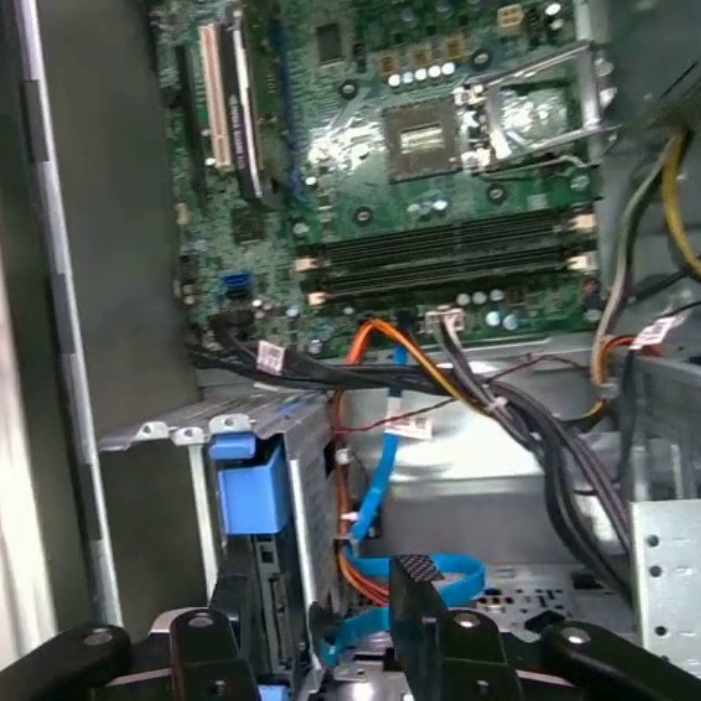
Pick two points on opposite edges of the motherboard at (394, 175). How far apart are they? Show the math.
Physical size ~ 25.1 cm
Endpoints: (173, 178), (598, 174)
Apparent size = sqrt((598 - 173)**2 + (178 - 174)**2) = 425 px
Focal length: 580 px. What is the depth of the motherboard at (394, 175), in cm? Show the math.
Distance from the camera = focal length * physical size / apparent size = 580 * 25.1 / 425 = 34.3 cm
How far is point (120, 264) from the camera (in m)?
0.293
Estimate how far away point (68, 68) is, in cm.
25.4
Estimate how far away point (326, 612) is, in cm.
26.0
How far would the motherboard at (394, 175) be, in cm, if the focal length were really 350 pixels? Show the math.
Distance from the camera = focal length * physical size / apparent size = 350 * 25.1 / 425 = 20.7 cm
